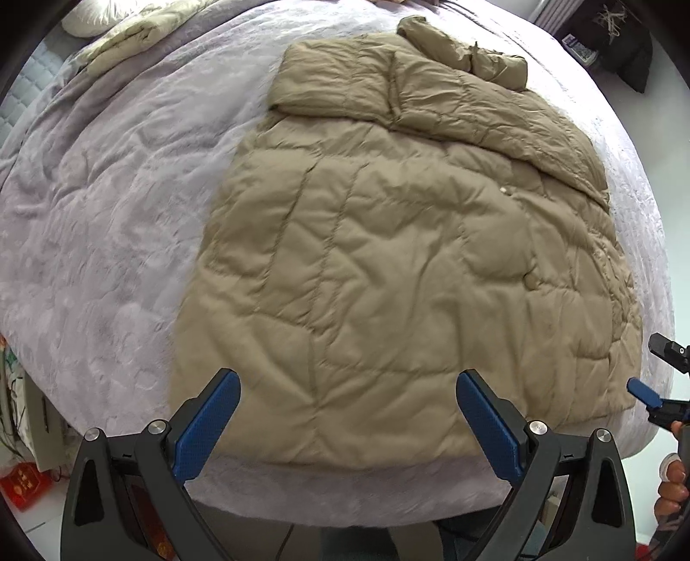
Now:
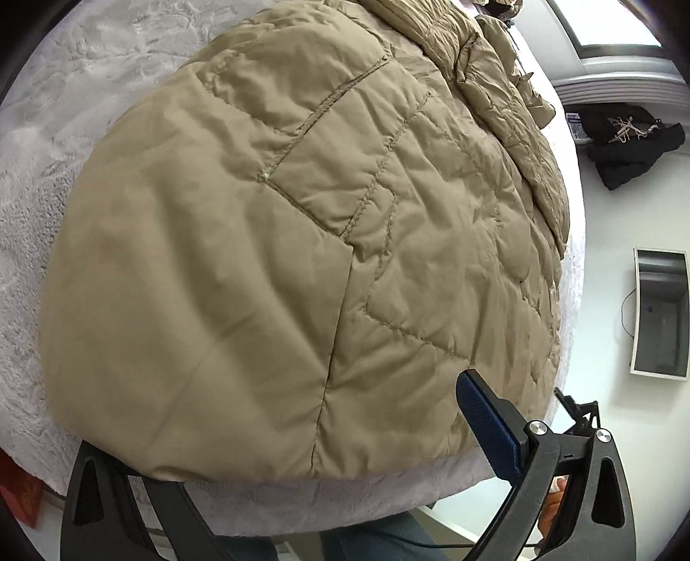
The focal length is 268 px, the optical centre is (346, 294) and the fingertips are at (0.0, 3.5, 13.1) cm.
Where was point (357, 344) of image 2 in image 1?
[325, 383]
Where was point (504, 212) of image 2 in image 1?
[471, 225]
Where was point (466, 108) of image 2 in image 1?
[413, 141]
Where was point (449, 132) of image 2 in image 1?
[383, 194]
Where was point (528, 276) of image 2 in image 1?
[543, 262]
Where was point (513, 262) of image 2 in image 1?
[493, 268]
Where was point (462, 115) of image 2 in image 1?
[409, 153]
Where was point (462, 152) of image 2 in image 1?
[399, 204]
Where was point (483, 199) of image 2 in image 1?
[442, 226]
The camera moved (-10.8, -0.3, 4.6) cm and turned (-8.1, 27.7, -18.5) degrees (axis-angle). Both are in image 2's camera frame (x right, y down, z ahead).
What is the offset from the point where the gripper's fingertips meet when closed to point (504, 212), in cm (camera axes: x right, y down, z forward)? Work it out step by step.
In image 1: (471, 225)
Lens distortion: too large to triangulate
Depth ≈ 18.1 cm
Right of the camera ≈ 12.8 cm
Down from the camera ≈ -6.6 cm
Offset = (right, down, depth) − fingertips = (12.8, -6.6, 18.1) − (0.0, 3.5, 13.1) = (12.8, -10.1, 5.0) cm
Between the fingers? no
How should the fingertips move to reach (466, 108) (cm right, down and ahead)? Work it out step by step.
In image 1: (413, 141)
Lens distortion: too large to triangulate
Depth ≈ 18.2 cm
Right of the camera ≈ 11.0 cm
Down from the camera ≈ -17.0 cm
Offset = (right, down, depth) − fingertips = (11.0, -17.0, 18.2) − (0.0, 3.5, 13.1) = (11.0, -20.5, 5.1) cm
Between the fingers? no
